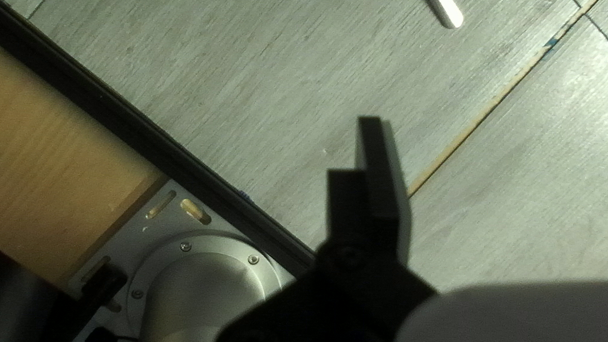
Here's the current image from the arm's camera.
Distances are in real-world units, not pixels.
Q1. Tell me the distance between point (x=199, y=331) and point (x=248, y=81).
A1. I'd say 190mm.

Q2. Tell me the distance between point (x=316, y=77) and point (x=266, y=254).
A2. I'd say 150mm.

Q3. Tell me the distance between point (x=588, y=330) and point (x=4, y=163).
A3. I'd say 474mm.

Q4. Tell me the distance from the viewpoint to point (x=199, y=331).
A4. Close to 384mm.

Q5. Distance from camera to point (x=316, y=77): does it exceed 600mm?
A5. no

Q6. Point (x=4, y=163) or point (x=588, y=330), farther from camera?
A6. It would be point (x=4, y=163).

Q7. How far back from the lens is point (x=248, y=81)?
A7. The camera is 472mm from point (x=248, y=81).

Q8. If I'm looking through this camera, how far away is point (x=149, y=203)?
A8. Roughly 488mm.

